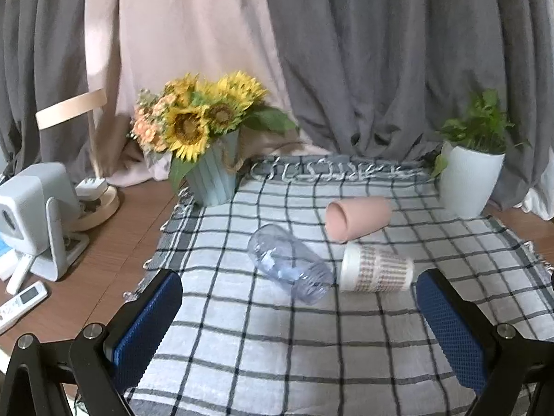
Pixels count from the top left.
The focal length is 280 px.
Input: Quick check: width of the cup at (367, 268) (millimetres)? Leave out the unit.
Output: 61
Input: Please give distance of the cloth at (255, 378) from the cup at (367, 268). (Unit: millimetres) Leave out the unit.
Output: 197
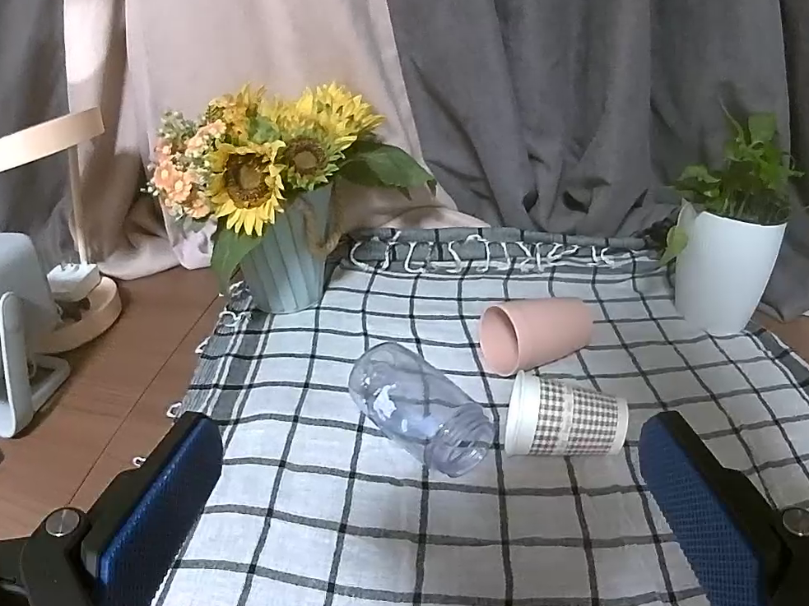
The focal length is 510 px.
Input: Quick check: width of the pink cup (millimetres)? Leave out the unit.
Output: 67
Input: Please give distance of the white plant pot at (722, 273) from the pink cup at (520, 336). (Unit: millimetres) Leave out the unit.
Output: 270
